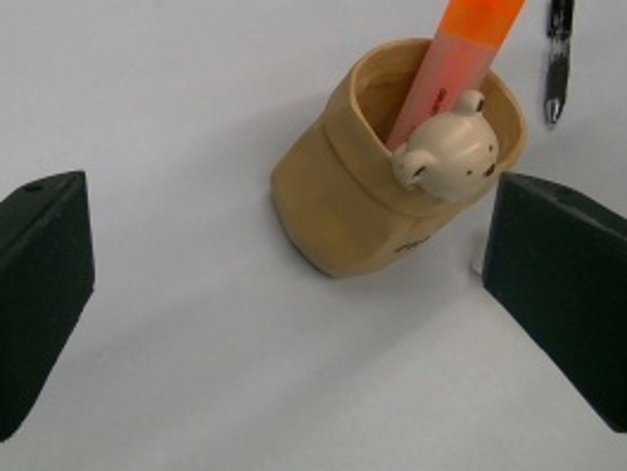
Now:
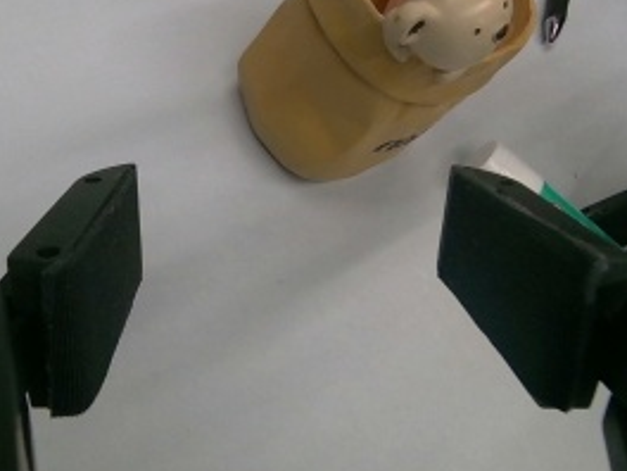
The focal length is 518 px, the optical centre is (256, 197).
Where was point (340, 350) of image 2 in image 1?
[377, 434]
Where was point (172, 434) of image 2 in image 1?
out of view
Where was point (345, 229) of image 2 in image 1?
[374, 319]
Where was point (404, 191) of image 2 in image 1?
[426, 278]
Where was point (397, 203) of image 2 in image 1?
[420, 290]
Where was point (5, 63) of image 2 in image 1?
hidden
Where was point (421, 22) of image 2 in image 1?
[422, 168]
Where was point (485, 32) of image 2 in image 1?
[476, 172]
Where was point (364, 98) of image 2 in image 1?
[381, 214]
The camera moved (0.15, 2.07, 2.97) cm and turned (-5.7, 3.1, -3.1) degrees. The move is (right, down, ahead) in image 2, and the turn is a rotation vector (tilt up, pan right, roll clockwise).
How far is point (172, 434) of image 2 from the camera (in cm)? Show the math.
Same point in image 1: out of view, so can't triangulate
Estimated depth ≈ 15.9 cm
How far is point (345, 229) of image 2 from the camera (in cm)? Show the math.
Same point in image 1: (374, 319)
Lens distortion: small
With the camera's turn undone = (374, 319) rotated by (5.7, -3.1, 3.1) degrees = (338, 270)
Disparity in y = 270 - 229 = 41 px
Pixels from centre = 270 - 197 = 73 px
Depth = (focal length × move down - pixels from centre × move ahead) / disparity = (518 × 2.07 - 73 × 2.97) / 41 = (1072.26 - 216.81) / 41 = 855.45 / 41 = 20.9 cm
